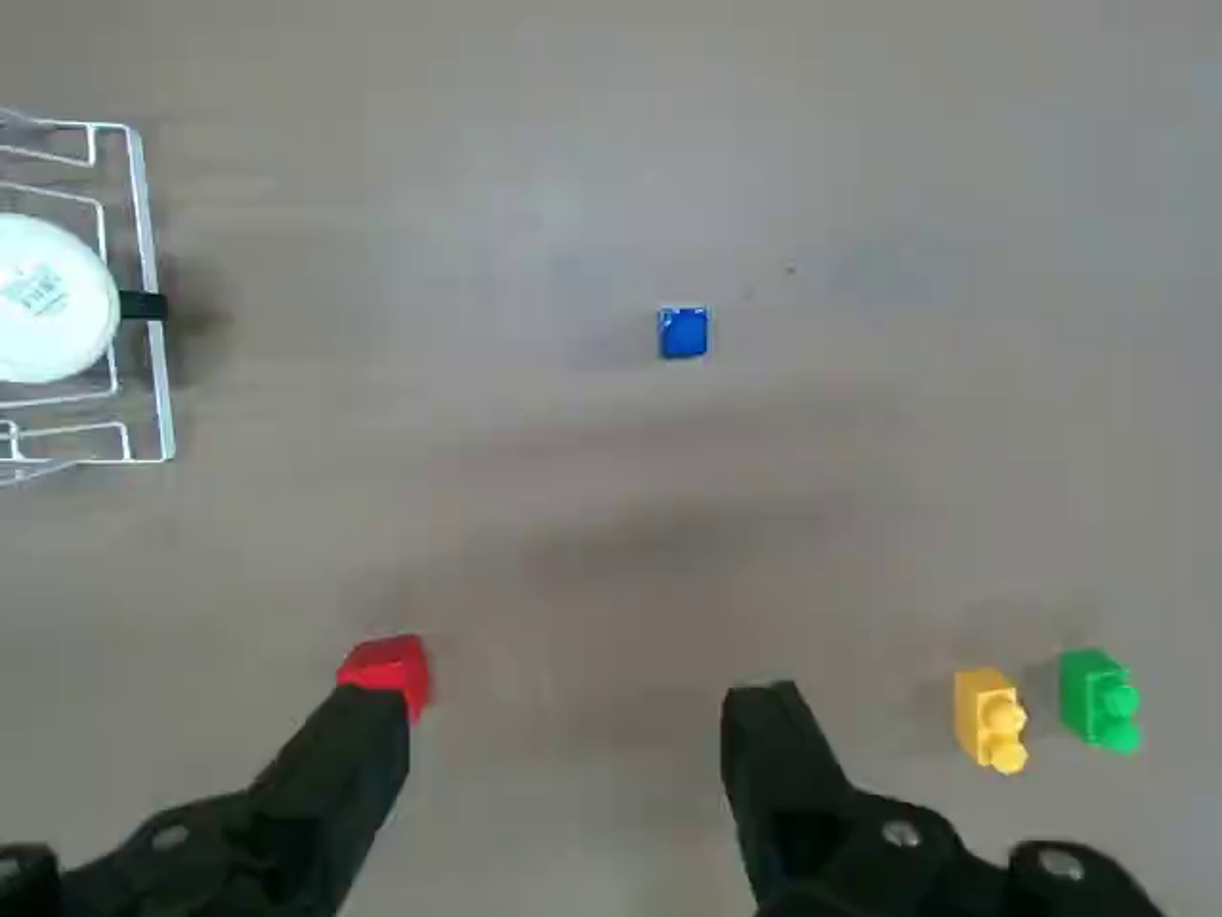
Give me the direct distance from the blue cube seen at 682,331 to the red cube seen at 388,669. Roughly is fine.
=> They're about 31 cm apart.
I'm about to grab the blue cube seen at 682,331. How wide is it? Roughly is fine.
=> Maybe 4 cm.
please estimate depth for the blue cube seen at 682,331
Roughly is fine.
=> 50 cm, roughly.
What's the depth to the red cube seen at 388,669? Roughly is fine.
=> Depth: 52 cm.
